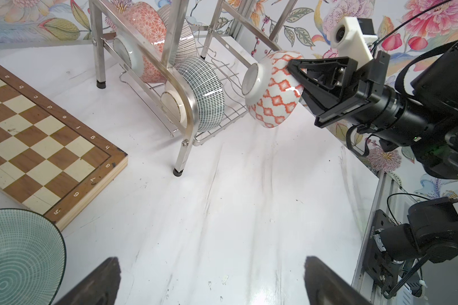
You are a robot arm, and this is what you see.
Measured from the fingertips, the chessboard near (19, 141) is thirty centimetres away.
